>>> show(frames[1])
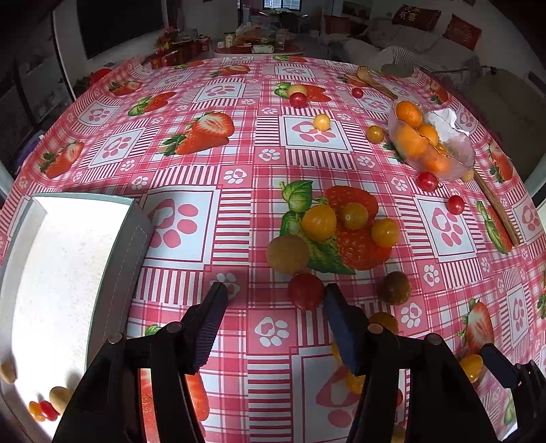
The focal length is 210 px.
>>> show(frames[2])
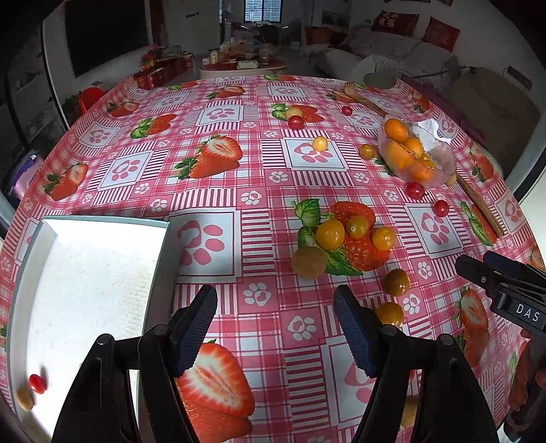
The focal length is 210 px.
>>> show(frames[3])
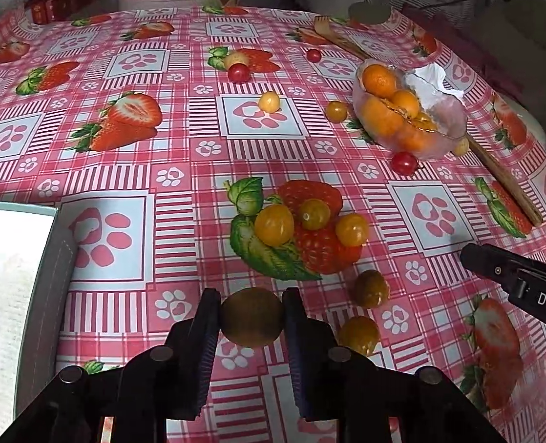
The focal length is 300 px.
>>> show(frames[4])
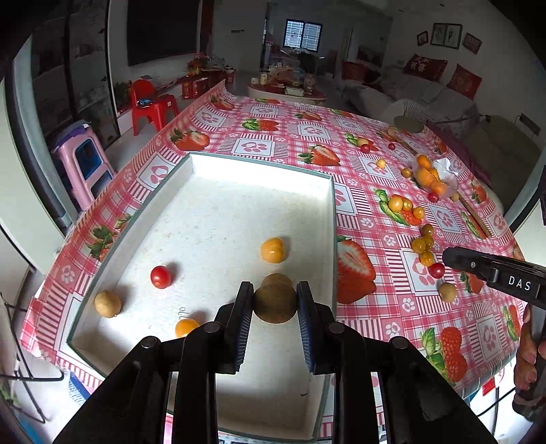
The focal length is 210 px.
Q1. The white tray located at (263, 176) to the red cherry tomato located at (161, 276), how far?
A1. roughly 0.187 metres

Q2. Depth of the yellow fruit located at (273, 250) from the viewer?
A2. roughly 0.194 metres

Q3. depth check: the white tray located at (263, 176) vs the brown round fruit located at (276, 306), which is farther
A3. the white tray

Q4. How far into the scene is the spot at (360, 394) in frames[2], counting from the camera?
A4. roughly 0.106 metres

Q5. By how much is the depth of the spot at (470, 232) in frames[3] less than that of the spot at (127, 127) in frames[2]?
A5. 0.072 metres

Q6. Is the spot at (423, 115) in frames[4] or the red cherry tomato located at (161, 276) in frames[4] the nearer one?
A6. the red cherry tomato located at (161, 276) in frames[4]

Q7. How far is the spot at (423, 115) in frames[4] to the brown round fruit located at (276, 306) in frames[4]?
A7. roughly 1.717 metres

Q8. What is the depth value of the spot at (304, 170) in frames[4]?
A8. roughly 0.270 metres

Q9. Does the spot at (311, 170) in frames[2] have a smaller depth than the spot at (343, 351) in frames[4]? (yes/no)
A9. no

